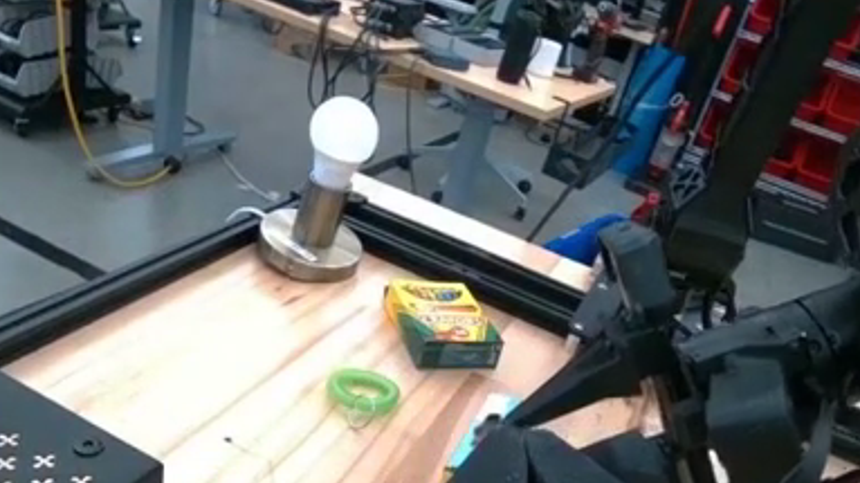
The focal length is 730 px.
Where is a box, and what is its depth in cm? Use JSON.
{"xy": [434, 311], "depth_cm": 61.4}
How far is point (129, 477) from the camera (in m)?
0.240
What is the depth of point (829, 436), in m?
0.302
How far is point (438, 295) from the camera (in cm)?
64.0
